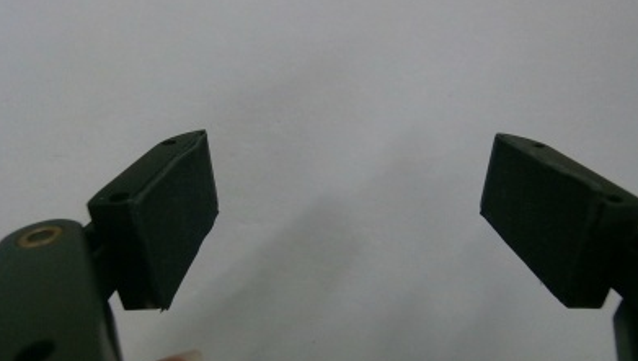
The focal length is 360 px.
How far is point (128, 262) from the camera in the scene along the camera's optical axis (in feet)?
0.238

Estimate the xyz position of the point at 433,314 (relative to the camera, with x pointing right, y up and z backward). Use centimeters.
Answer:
(4.3, -5.0, -13.0)

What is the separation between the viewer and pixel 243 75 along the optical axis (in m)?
0.172

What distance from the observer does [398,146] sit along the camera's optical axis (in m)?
0.157

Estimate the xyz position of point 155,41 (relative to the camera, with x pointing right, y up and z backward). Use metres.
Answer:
(-0.081, 0.069, -0.180)

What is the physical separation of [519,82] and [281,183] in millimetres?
125

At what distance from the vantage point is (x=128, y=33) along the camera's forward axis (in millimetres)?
182

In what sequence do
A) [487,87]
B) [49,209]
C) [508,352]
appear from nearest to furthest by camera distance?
[508,352] < [49,209] < [487,87]

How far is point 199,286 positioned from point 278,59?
0.110 metres

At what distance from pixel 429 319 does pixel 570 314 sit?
0.176 ft

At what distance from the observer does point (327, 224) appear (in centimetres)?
14.3

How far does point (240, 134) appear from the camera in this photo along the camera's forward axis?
0.159 m

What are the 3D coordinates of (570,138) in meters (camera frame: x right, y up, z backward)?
(0.115, 0.019, -0.158)

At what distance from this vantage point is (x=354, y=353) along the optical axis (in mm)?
125

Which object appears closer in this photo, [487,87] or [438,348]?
[438,348]

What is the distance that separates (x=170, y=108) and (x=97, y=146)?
0.115ft

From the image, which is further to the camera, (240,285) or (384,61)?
(384,61)

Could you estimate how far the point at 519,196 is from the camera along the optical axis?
0.286 feet

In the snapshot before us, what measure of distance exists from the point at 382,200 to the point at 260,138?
2.37 inches

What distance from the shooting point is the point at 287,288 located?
13.4cm

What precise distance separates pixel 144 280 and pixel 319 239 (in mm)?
76

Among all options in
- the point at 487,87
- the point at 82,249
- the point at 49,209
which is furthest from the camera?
the point at 487,87

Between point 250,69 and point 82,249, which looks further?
point 250,69
